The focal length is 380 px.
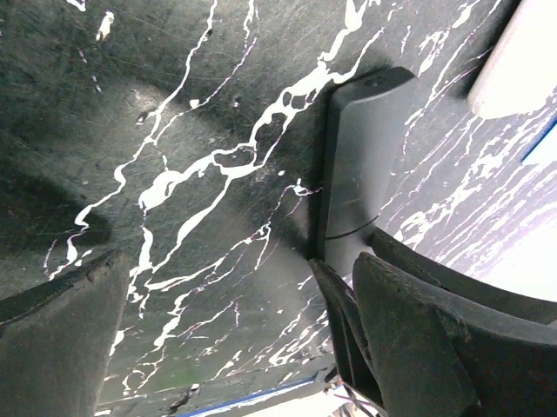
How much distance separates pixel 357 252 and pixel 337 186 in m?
0.08

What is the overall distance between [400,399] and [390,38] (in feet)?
0.42

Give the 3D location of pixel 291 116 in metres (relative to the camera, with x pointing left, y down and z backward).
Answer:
(-0.005, -0.037, -0.154)

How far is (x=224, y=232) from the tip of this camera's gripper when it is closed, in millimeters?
38

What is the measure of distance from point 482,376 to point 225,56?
4.25 inches

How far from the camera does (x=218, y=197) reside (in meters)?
0.16

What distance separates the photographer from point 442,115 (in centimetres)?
21.4

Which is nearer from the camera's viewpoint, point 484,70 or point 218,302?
point 484,70

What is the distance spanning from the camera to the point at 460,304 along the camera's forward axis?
0.10 meters

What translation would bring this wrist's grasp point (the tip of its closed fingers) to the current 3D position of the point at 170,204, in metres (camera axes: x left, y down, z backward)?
(0.029, -0.021, -0.003)

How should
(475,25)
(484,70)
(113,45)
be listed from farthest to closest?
(484,70) > (475,25) > (113,45)

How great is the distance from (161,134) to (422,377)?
0.348 ft

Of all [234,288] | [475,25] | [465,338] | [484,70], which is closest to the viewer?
[465,338]

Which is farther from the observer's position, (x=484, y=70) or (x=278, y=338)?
(x=278, y=338)

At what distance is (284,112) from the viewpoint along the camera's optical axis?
15.0 centimetres

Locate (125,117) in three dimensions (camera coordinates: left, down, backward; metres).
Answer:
(0.048, -0.029, -0.115)

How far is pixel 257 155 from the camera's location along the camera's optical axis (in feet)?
0.52

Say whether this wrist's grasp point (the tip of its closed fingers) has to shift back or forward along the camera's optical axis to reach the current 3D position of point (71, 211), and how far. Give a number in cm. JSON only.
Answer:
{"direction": "back", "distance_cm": 2.0}

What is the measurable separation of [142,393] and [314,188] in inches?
8.03

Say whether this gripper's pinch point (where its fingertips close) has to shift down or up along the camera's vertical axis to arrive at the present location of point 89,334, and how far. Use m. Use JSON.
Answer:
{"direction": "down", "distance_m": 0.020}

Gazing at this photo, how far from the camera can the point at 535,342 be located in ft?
0.21

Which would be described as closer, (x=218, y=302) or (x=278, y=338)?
(x=218, y=302)

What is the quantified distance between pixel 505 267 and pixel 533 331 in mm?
684

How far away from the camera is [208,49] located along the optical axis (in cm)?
11.5

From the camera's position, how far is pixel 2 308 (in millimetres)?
82

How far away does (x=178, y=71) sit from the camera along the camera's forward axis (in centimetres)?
11.5

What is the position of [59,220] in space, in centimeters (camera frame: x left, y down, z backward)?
(7.8, 0.4, -12.8)
